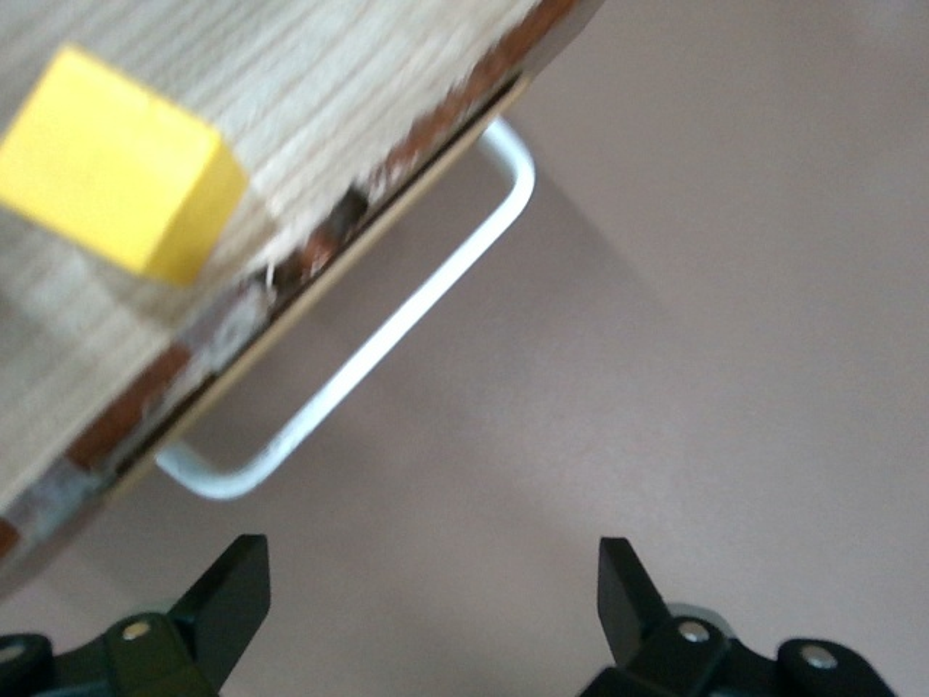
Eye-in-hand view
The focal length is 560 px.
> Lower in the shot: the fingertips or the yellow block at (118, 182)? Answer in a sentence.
The fingertips are lower in the shot.
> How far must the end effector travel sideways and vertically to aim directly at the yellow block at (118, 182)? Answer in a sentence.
Aligning the claw with the yellow block at (118, 182) in the gripper's frame takes 0.091 m to the left and 0.112 m up.
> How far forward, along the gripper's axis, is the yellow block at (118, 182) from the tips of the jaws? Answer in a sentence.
For the fingertips to be even with the yellow block at (118, 182), the arm must advance 0.007 m.
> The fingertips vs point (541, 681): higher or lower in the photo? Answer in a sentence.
In the photo, the fingertips appear higher than point (541, 681).
